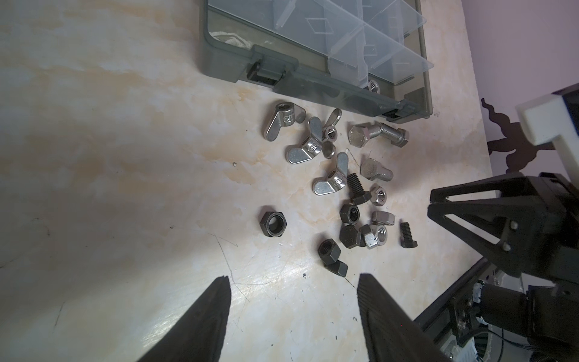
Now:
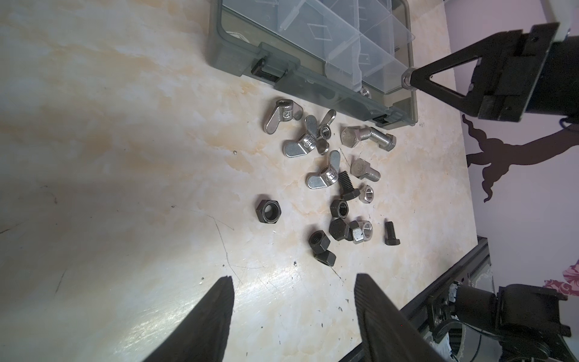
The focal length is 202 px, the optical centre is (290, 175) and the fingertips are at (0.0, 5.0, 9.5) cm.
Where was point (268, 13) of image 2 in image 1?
[262, 11]
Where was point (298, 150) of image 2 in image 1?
[302, 155]
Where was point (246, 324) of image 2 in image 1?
[255, 343]
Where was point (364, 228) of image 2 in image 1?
[378, 232]
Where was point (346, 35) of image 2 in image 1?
[349, 26]
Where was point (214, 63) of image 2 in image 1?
[207, 70]
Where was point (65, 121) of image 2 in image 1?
[53, 148]
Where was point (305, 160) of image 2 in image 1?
[310, 165]
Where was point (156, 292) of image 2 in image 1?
[159, 318]
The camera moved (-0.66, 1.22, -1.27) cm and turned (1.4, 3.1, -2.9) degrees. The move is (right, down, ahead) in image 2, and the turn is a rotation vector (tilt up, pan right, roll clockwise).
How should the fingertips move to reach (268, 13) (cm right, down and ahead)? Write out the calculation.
Same point in image 1: (262, 11)
Lens distortion: small
With the camera's turn undone = (262, 11) rotated by (-1.4, -3.1, 2.9) degrees = (260, 16)
Parallax in x = 260 - 268 = -8 px, too small to triangulate
Depth by eye ~ 20.8 cm
Right of the camera ~ -2.3 cm
Down from the camera ~ -15.6 cm
Offset = (right, down, depth) - fingertips = (-2.3, -15.6, 20.8) - (0.0, 5.0, 9.5) = (-2.3, -20.6, 11.3) cm
Between the fingers? no
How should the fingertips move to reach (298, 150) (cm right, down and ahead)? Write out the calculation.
Same point in image 1: (302, 155)
Lens distortion: small
With the camera's turn undone = (302, 155) rotated by (-1.4, -3.1, 2.9) degrees = (292, 160)
Parallax in y = 160 - 150 = 10 px
Pixels from centre = 160 - 175 = -15 px
Depth = (focal length * move down - pixels from centre * move ahead) / parallax = (202 * 1.22 - (-15) * (-1.27)) / 10 = (246.44 - 19.05) / 10 = 227.39 / 10 = 22.7 cm
Right of the camera ~ 0.9 cm
Down from the camera ~ -2.6 cm
Offset = (right, down, depth) - fingertips = (0.9, -2.6, 22.7) - (0.0, 5.0, 9.5) = (0.9, -7.6, 13.2) cm
Between the fingers? no
